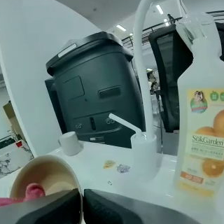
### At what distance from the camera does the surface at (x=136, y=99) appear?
26.2 inches

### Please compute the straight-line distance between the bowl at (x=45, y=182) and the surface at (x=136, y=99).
24.9 inches

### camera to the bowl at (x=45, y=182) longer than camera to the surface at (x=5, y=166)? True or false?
False

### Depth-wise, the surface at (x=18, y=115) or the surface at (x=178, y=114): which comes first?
The surface at (x=18, y=115)

